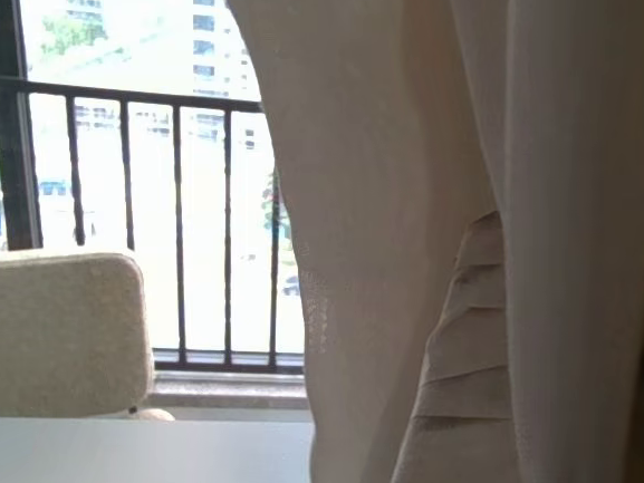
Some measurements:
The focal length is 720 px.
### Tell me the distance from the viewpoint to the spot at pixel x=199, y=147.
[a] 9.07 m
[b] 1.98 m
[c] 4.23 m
[b] 1.98 m

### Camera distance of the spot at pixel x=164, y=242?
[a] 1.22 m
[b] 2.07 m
[b] 2.07 m

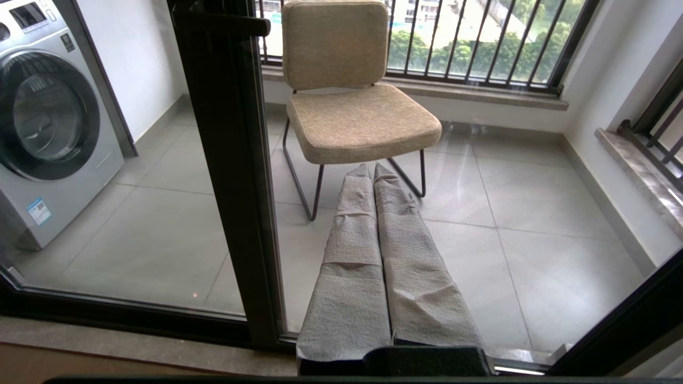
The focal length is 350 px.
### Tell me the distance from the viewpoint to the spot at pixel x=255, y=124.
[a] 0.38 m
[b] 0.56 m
[b] 0.56 m

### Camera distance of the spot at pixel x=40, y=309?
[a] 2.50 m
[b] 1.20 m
[b] 1.20 m

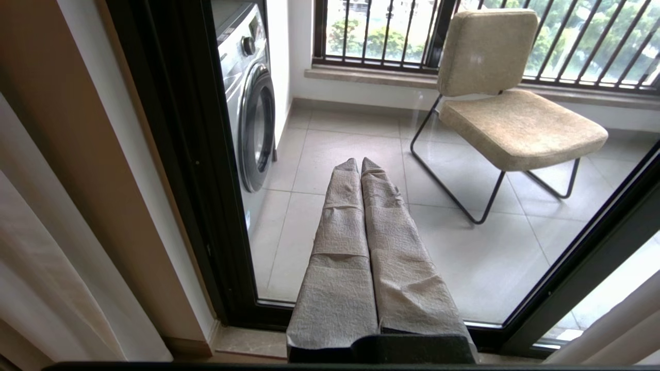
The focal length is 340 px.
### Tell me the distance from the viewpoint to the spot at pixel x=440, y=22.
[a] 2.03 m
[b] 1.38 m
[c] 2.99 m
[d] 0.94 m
[a] 2.03 m

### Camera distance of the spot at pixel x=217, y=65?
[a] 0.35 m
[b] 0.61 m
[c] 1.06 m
[b] 0.61 m

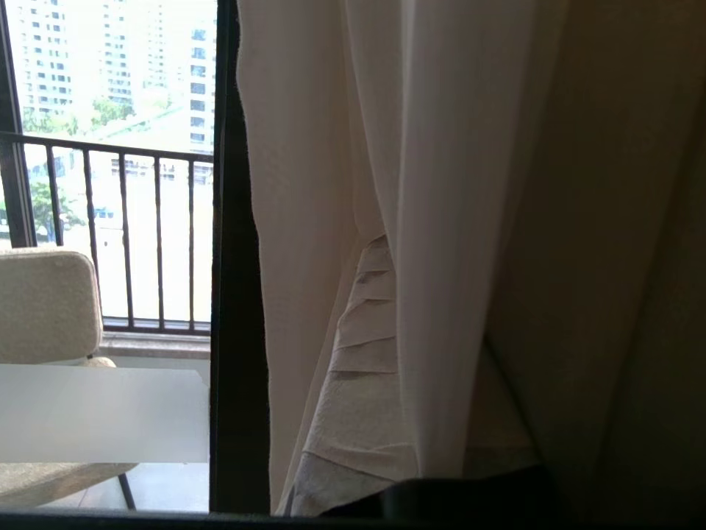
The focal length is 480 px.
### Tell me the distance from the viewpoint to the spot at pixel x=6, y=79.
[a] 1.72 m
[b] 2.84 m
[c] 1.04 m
[a] 1.72 m

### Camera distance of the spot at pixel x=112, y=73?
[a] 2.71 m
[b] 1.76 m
[b] 1.76 m

